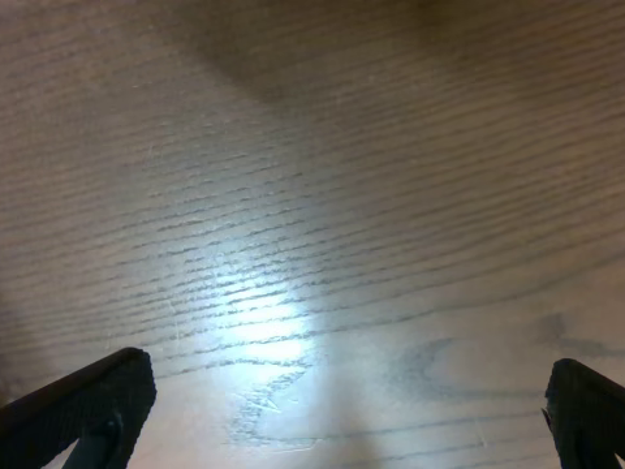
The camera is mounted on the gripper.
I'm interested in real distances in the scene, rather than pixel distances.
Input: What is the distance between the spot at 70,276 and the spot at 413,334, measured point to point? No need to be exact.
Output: About 16 cm apart.
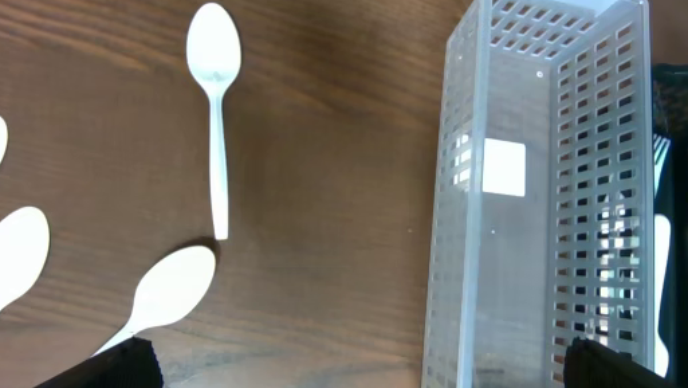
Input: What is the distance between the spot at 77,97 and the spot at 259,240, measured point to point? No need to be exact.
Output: About 16 cm apart.
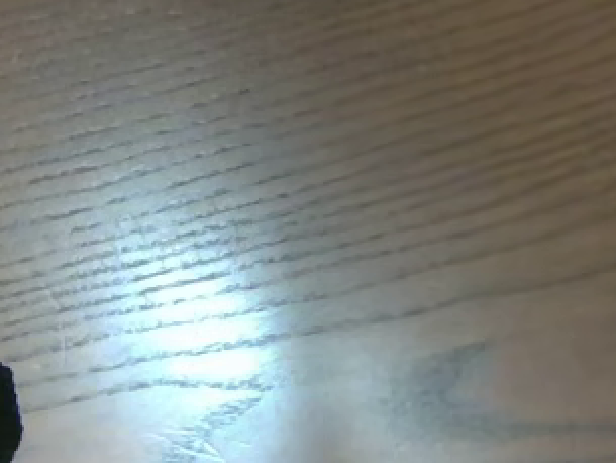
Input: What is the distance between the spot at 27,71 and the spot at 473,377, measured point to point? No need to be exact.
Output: About 17 cm apart.
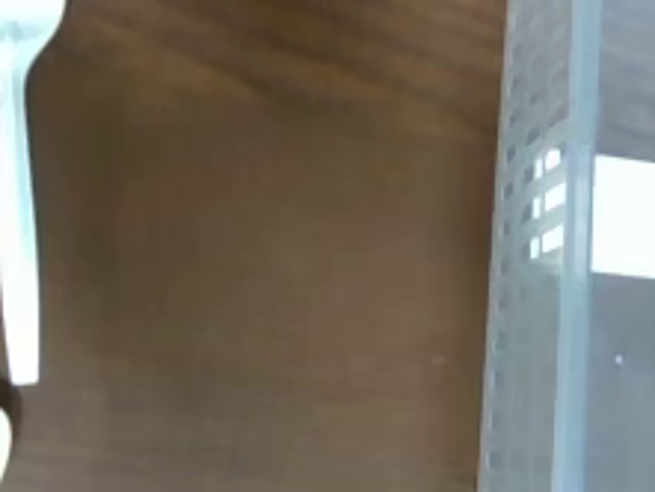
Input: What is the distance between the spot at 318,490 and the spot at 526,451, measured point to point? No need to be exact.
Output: About 8 cm apart.
